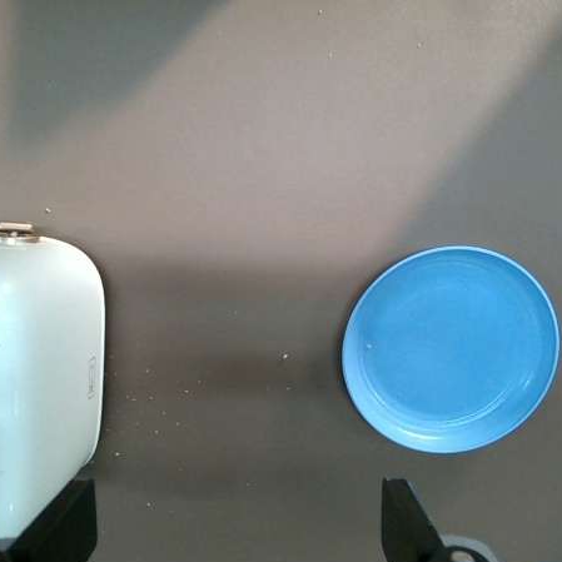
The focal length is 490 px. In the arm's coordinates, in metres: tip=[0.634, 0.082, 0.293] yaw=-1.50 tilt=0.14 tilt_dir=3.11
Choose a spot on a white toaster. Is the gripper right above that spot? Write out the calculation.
White toaster: at (5, 377)
Where the gripper would land: (264, 298)
Offset right in the picture ≈ -0.159 m
Offset up in the picture ≈ -0.013 m
Picture right, in the arm's axes = (cos(yaw), sin(yaw)) = (cos(-1.50), sin(-1.50)) = (0.071, -0.997)
Picture up, in the arm's axes = (-sin(yaw), cos(yaw)) = (0.997, 0.071)
Move = offset right × picture right + offset up × picture up = -0.159 × (0.071, -0.997) + (-0.013) × (0.997, 0.071) = (-0.024, 0.158) m
Goal = tip + move = (0.634, 0.082) + (-0.024, 0.158) = (0.610, 0.240) m
Distance to move = √((-0.024)² + 0.158²) = 0.160 m
Lined up (within 0.02 m)? 0.160 ≥ 0.02, so no
